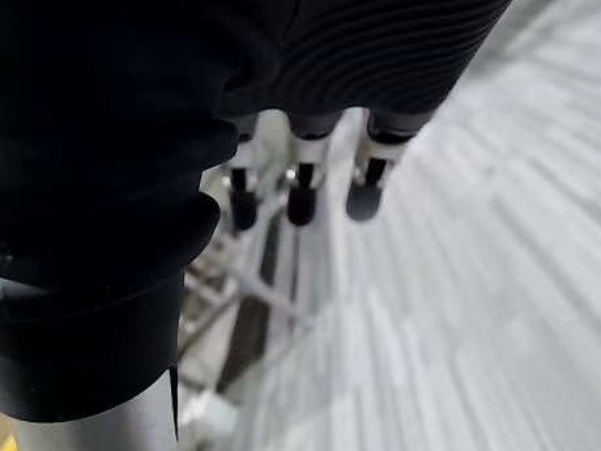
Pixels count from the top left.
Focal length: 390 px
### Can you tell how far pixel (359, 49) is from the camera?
About 8 cm

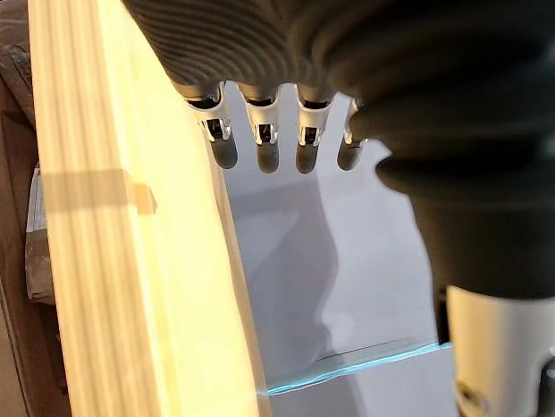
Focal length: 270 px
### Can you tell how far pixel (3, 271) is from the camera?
About 30 cm

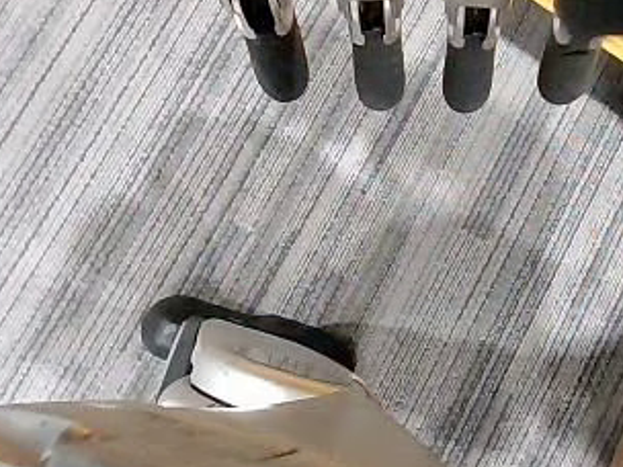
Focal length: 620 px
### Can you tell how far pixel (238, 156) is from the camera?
About 55 cm

